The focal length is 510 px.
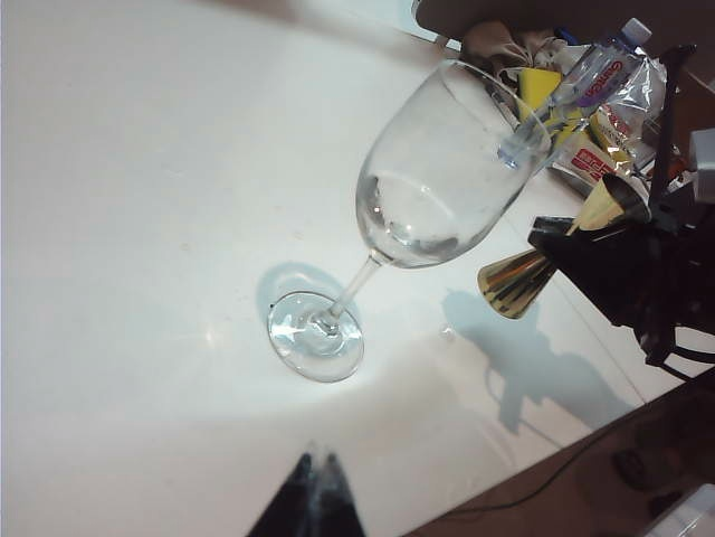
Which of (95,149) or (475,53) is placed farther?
(475,53)

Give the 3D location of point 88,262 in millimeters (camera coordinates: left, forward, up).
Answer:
(169, 309, 5)

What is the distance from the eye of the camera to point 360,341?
377mm

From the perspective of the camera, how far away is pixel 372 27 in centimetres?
83.4

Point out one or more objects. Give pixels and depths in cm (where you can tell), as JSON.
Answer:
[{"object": "plastic bottle", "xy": [599, 66], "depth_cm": 60.4}, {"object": "glass", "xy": [440, 168]}]

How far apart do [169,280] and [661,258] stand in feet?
1.04

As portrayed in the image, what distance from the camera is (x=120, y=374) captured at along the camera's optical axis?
27.6cm

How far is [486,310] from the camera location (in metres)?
0.49

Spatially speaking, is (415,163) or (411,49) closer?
(415,163)

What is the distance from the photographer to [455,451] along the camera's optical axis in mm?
360

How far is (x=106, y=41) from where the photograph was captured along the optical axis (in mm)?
455

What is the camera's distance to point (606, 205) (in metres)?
0.34

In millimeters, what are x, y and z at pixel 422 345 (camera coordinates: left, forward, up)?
(-46, 413, -61)

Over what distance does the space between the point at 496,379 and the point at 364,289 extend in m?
0.14

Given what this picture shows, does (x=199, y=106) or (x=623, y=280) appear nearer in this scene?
(x=623, y=280)

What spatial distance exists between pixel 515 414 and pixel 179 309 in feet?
0.90

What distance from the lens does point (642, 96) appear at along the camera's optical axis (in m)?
0.89

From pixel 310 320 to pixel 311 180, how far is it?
16.9 cm
